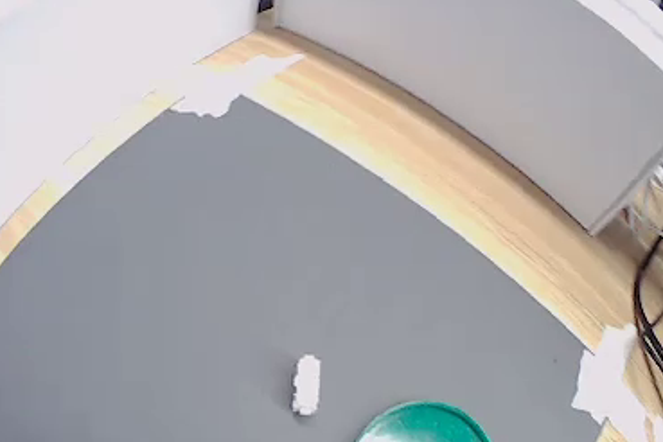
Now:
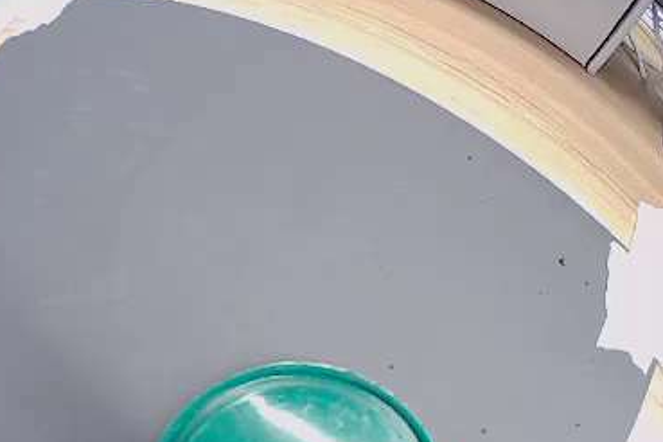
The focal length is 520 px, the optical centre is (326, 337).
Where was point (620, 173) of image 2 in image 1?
[597, 308]
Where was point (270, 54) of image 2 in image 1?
[407, 218]
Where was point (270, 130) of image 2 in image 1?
[411, 274]
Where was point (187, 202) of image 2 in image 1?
[367, 310]
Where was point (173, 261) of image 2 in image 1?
[360, 343]
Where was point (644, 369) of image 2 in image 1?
[599, 422]
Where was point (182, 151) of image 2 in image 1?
[361, 277]
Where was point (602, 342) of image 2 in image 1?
[574, 404]
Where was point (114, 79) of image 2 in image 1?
[303, 207]
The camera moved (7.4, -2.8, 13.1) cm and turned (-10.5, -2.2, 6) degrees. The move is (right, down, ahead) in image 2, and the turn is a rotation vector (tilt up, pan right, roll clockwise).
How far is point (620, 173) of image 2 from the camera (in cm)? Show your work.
Match in image 1: (597, 308)
Lens distortion: too large to triangulate
Depth ~ 16.9 cm
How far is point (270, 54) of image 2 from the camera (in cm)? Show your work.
Match in image 1: (407, 218)
Lens distortion: too large to triangulate
Depth ~ 16.8 cm
